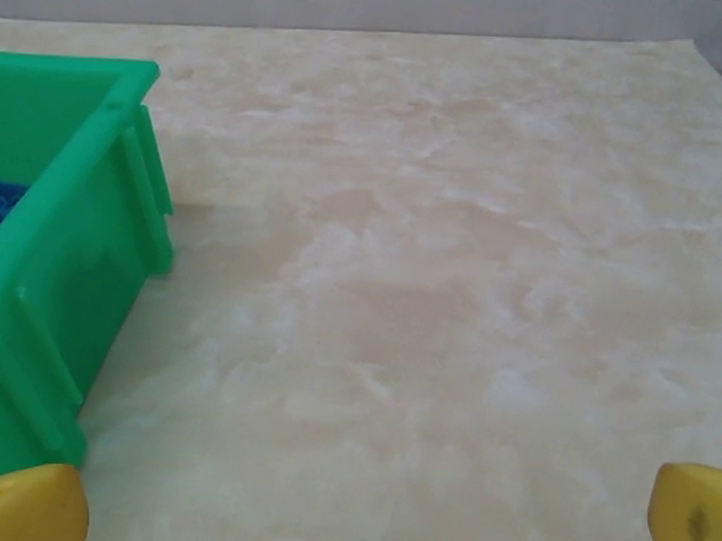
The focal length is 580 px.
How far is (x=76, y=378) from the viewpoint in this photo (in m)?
0.186

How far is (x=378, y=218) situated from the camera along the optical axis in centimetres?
27.7

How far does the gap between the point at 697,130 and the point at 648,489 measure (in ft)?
0.829

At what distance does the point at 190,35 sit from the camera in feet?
1.402

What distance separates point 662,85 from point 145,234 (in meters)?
0.350

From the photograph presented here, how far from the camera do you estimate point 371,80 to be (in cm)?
38.0

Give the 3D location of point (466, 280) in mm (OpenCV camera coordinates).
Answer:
(45, 4, 247)

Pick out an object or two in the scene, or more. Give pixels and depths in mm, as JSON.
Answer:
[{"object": "green bin", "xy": [16, 286], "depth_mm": 139}]

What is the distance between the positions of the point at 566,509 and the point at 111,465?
144 millimetres

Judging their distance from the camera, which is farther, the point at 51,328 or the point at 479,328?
the point at 479,328

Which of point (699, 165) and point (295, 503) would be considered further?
point (699, 165)

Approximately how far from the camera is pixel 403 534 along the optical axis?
168 millimetres

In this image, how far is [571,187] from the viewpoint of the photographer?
0.977 ft

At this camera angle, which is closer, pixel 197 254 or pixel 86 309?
pixel 86 309

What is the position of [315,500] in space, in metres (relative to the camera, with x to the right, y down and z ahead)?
(-0.014, 0.071, 0.176)

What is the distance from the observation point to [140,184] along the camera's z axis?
0.680 ft

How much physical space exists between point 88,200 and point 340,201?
132mm

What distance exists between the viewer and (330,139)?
0.328 meters
